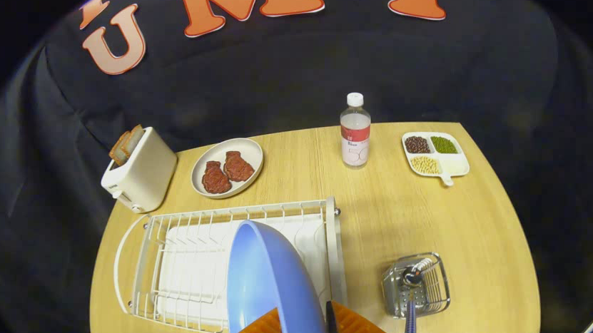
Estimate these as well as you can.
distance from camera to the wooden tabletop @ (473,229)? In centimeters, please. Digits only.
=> 35.1
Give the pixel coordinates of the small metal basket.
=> (430,293)
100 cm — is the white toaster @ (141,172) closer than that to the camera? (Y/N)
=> Y
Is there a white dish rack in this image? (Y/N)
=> Y
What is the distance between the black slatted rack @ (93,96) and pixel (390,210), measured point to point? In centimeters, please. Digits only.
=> not in view
